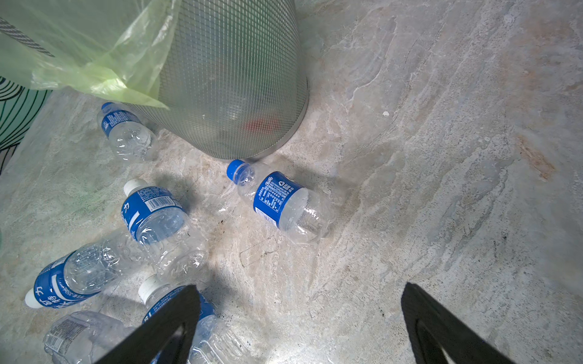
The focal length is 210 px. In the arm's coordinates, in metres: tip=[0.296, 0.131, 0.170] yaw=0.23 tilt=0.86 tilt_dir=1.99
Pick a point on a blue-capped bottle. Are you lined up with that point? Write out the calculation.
Blue-capped bottle: at (284, 205)
Going straight down, the gripper lands at: (326, 276)
Error right in the image ~ -0.036 m
Error up in the image ~ 0.068 m
Image right, in the arm's axes = (cos(yaw), sin(yaw)) = (cos(0.23), sin(0.23)) = (0.974, 0.228)
Image up, in the arm's axes = (-sin(yaw), cos(yaw)) = (-0.228, 0.974)
Move = error right * image right + error up * image up = -0.036 * (0.974, 0.228) + 0.068 * (-0.228, 0.974) = (-0.051, 0.058) m
New position = tip + move = (0.296, 0.131) + (-0.051, 0.058) = (0.245, 0.189) m
Length of the move = sqrt((-0.051)**2 + 0.058**2) = 0.077 m
Lined up (within 0.02 m)? 0.077 >= 0.02, so no
